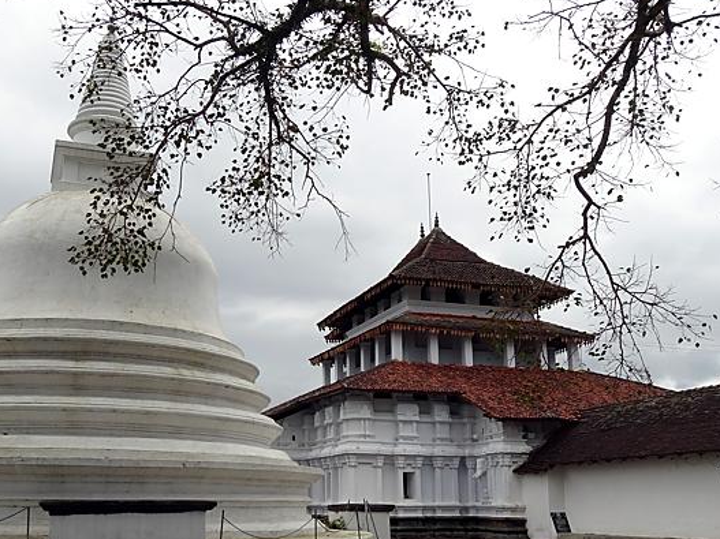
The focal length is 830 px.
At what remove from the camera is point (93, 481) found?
10995mm

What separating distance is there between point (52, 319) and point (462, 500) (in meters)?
23.1

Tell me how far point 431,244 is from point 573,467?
15.3m

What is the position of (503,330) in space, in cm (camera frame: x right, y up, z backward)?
(183, -79, -1080)

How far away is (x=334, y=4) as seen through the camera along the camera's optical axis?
9262 mm

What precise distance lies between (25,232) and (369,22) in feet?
25.5

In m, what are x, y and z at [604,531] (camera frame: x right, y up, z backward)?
(7.69, -8.28, -26.39)

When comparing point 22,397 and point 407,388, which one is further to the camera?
point 407,388

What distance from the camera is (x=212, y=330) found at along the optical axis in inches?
585

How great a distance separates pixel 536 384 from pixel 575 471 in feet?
17.7

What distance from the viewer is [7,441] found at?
36.9ft

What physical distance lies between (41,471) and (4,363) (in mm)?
2317

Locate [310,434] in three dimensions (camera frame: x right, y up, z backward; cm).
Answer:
(-210, -706, -3517)

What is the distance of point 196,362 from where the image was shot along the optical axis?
1352 centimetres

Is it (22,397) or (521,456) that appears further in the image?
(521,456)

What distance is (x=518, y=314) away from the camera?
10.9m

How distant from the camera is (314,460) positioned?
33.9m

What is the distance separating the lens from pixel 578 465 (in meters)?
28.2

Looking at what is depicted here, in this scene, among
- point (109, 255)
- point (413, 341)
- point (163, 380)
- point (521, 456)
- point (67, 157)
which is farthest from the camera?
point (413, 341)

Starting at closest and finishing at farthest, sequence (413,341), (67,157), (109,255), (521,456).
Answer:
(109,255) < (67,157) < (521,456) < (413,341)

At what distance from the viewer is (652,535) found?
24.4m

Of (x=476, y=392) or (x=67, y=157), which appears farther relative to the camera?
(x=476, y=392)

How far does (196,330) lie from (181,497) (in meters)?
3.42
